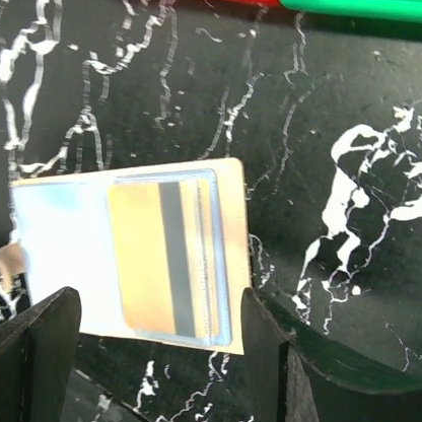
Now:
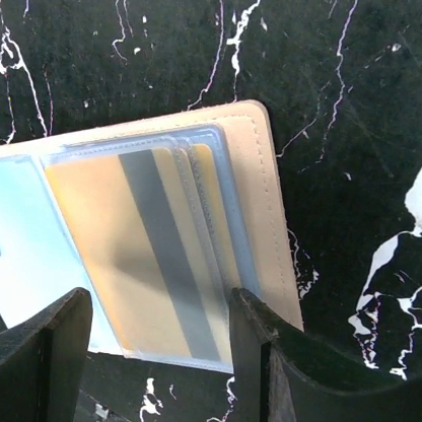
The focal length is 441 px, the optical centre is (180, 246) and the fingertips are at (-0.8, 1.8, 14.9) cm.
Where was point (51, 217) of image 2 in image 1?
[101, 225]
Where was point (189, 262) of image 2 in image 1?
[187, 258]
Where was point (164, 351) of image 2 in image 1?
[157, 330]
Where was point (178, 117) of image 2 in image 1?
[193, 163]
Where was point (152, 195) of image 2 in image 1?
[173, 210]
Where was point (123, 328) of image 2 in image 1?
[132, 313]
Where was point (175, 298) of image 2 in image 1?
[173, 286]
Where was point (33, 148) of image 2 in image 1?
[96, 177]
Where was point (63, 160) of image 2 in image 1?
[121, 183]
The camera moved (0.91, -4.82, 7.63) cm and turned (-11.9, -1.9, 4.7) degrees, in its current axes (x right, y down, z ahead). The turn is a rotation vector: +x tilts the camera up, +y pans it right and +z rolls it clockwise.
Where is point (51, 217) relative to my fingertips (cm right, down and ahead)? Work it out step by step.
Match in image 1: (101, 225)
Lens distortion: small
Corrected for the turn = (101, 225) rotated by (11.9, 1.9, -4.7) degrees = (109, 138)
Shift in y = 138 - 217 = -79 px
Pixels from centre = 138 - 246 = -108 px
Depth = (focal length · move down - pixels from centre · move ahead) / shift = (441 · (-4.82) - (-108) · 7.63) / (-79) = (-2125.62 - (-824.04)) / (-79) = -1301.58 / (-79) = 16.5 cm
Right of the camera = (x - centre x) · depth / focal length = (51 - 180) · 16.5 / 441 = -4.8 cm
Down from the camera = (y - centre y) · depth / focal length = (217 - 246) · 16.5 / 441 = -1.1 cm
From the fingertips = (right, down, depth) - fingertips = (-4.8, -1.1, 16.5) - (-0.8, 1.8, 14.9) = (-4.0, -2.9, 1.6) cm
Between the fingers? no
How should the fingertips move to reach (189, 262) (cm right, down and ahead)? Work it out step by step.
Match in image 1: (187, 258)
Lens distortion: small
Corrected for the turn = (187, 258) rotated by (11.9, 1.9, -4.7) degrees = (199, 164)
Shift in y = 164 - 262 = -98 px
Pixels from centre = 164 - 246 = -82 px
Depth = (focal length · move down - pixels from centre · move ahead) / shift = (441 · (-4.82) - (-82) · 7.63) / (-98) = (-2125.62 - (-625.66)) / (-98) = -1499.96 / (-98) = 15.3 cm
Right of the camera = (x - centre x) · depth / focal length = (189 - 180) · 15.3 / 441 = 0.3 cm
Down from the camera = (y - centre y) · depth / focal length = (262 - 246) · 15.3 / 441 = 0.6 cm
From the fingertips = (right, down, depth) - fingertips = (0.3, 0.6, 15.3) - (-0.8, 1.8, 14.9) = (1.1, -1.2, 0.4) cm
Between the fingers? maybe
